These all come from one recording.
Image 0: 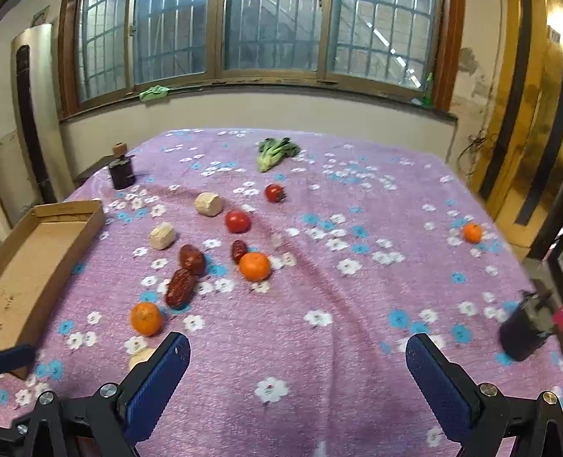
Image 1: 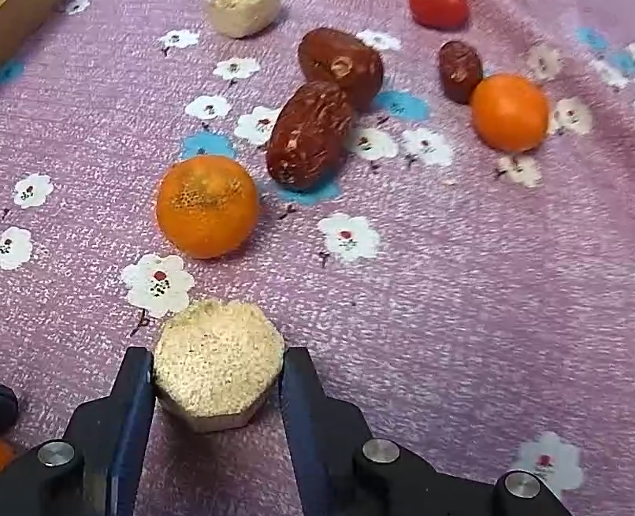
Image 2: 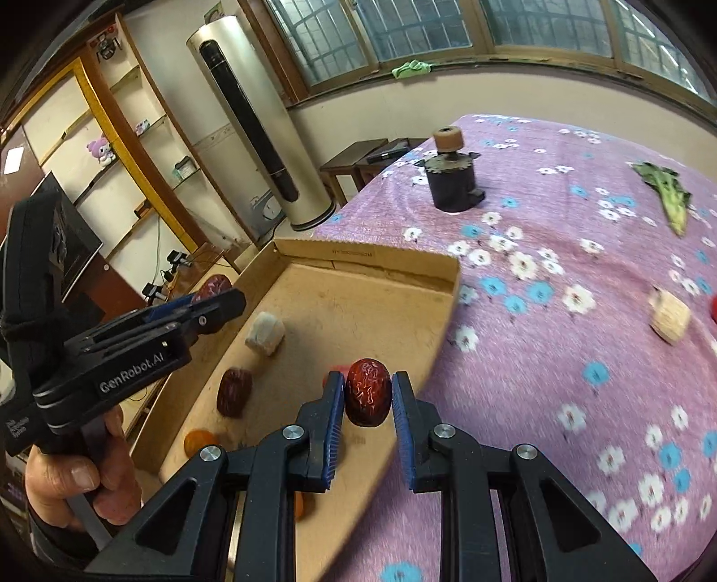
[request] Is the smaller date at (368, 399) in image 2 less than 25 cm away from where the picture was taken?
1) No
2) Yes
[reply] 2
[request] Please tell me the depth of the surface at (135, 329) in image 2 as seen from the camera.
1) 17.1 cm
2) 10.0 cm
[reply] 2
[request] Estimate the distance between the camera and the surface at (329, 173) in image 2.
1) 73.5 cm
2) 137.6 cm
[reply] 2
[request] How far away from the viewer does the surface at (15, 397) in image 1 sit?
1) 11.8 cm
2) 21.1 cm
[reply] 1
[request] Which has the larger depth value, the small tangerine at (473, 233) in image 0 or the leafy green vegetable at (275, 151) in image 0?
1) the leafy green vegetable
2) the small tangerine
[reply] 1
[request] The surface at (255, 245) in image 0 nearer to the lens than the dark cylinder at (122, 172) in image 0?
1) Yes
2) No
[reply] 1
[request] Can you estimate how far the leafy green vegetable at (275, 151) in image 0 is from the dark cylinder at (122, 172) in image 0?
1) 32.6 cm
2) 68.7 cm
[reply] 1
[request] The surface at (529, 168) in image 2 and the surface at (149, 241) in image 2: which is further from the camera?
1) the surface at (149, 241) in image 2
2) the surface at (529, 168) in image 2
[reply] 1
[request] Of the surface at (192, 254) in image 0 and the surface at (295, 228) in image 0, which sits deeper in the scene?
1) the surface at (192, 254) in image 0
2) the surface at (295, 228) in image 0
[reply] 2
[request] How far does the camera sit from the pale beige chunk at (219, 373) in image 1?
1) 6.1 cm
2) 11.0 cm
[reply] 2
